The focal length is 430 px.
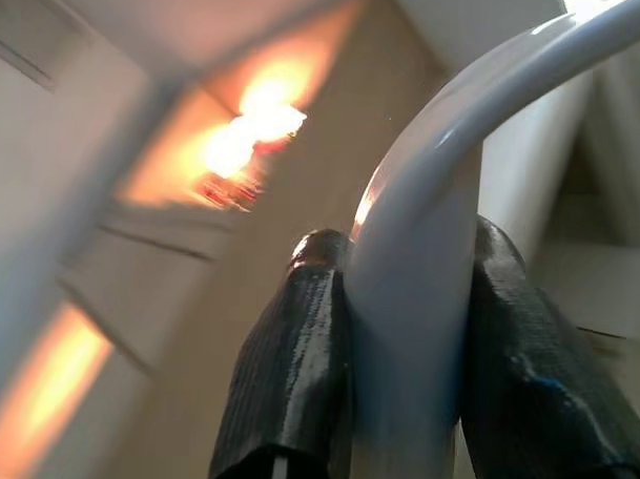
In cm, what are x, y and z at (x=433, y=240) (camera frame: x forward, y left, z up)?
(6.3, -1.7, 0.0)

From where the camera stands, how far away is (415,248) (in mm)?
64

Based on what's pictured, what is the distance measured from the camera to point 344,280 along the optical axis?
0.070 m

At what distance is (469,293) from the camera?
0.068m

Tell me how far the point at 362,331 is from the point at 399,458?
0.026 m

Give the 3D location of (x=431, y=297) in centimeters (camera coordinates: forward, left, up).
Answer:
(6.6, -1.7, -0.9)

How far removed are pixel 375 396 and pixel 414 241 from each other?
0.027 metres

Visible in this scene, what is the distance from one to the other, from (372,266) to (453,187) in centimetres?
1.7

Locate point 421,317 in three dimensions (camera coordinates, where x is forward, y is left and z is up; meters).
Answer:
(0.066, -0.016, -0.012)

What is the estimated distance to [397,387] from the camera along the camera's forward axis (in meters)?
0.070

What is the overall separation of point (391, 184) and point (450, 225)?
11mm

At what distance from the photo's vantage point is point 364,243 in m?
0.066

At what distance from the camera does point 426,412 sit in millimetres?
72

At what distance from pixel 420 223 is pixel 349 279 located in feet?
0.048

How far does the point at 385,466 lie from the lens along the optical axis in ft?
0.249

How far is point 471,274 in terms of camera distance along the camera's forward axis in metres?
0.067

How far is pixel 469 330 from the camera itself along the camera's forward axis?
6.8 centimetres
